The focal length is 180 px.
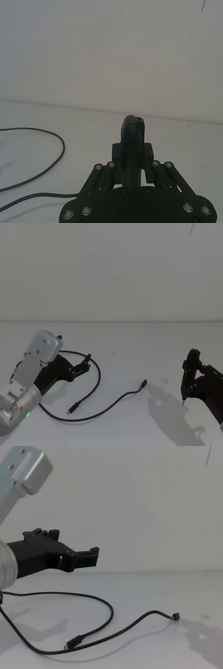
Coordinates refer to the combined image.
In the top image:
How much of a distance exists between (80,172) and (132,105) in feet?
1.02

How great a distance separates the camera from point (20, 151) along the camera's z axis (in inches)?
15.50

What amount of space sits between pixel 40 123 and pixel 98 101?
0.20 meters

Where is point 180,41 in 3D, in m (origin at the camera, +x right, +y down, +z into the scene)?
(0.189, -0.194, 0.488)

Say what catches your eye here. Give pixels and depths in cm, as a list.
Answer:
- white table (216, 153): 39.0 cm

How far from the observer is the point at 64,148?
1.319 feet

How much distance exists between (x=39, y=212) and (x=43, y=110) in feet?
1.04

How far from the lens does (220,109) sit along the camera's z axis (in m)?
0.54

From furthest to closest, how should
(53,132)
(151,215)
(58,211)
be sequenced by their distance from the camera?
(53,132), (58,211), (151,215)

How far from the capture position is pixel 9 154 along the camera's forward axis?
15.21 inches

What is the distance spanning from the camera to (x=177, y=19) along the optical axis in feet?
1.53

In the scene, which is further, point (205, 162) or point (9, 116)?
point (9, 116)

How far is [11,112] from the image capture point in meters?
0.54

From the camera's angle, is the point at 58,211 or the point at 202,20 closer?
the point at 58,211

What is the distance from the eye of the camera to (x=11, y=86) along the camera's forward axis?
64.8 centimetres

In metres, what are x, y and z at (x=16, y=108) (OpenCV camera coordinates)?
(-0.280, -0.009, 0.561)

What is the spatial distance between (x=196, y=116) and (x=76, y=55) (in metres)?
0.42

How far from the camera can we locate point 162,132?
0.47 meters
